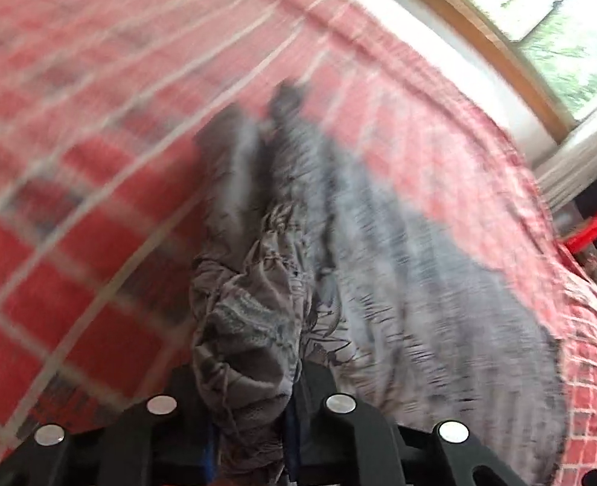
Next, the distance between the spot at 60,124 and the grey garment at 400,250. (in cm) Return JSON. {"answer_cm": 25.6}
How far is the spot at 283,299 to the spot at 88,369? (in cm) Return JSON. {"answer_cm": 13.8}
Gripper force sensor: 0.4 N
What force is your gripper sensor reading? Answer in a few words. 0.4 N
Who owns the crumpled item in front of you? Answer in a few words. Can't tell from the photo.
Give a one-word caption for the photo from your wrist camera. Fabric
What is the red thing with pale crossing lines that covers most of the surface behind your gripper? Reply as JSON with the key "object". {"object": "checked cloth"}
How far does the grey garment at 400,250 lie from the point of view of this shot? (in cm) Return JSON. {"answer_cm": 23.9}
